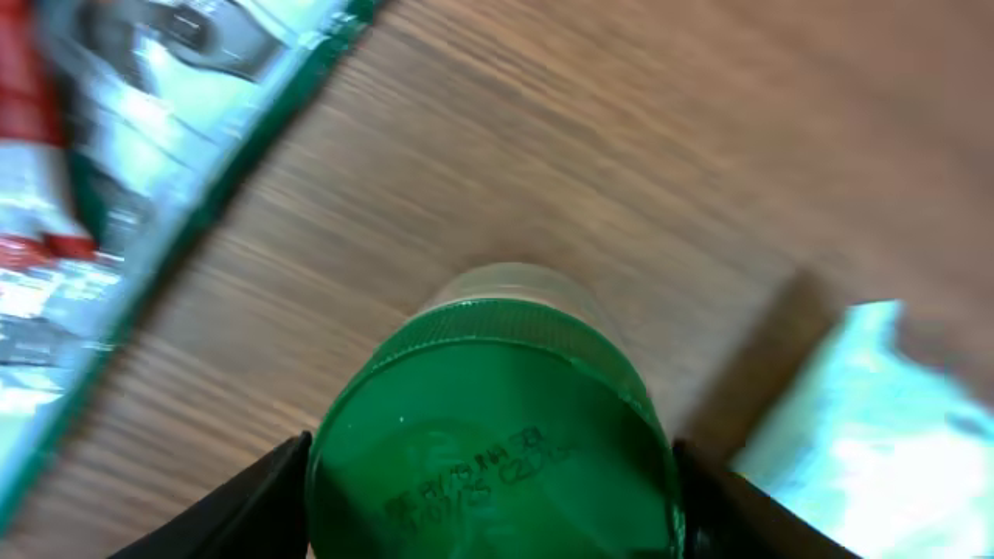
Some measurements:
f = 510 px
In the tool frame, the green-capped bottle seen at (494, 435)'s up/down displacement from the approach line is 15 mm up.
